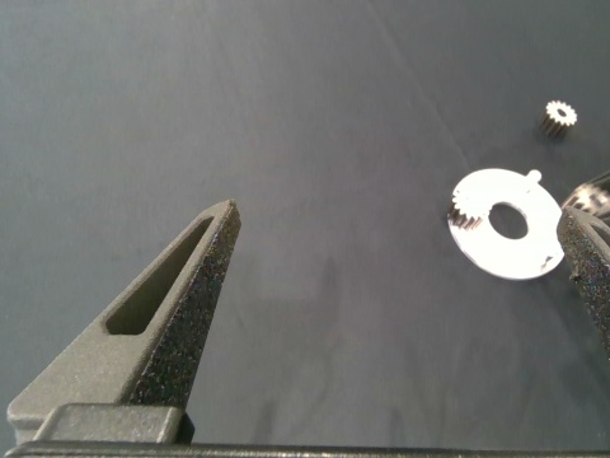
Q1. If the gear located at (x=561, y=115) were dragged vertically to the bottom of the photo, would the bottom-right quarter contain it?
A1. yes

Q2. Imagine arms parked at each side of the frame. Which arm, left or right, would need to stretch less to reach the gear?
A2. right

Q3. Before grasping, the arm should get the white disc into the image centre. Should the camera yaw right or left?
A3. right

